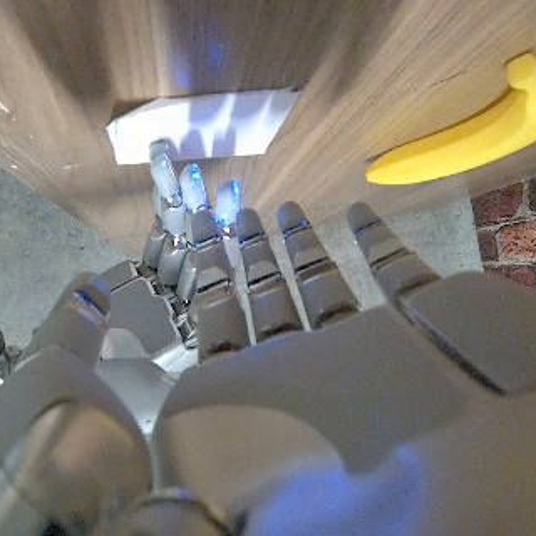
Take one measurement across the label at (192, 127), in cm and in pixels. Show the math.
True size: about 11.2 cm
Opposite edges: (108, 135), (285, 120)
Size in the image = sqrt((285 - 108)^2 + (135 - 120)^2) = 178 px
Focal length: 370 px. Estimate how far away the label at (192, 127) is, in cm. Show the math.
Distance from the camera = focal length * true size / size in the image = 370 * 11.2 / 178 = 23.3 cm
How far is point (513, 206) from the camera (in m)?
0.668
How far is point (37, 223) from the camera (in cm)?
81.0
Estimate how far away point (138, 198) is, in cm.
36.6
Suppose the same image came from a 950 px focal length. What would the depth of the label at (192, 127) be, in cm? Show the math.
Distance from the camera = focal length * true size / size in the image = 950 * 11.2 / 178 = 59.8 cm
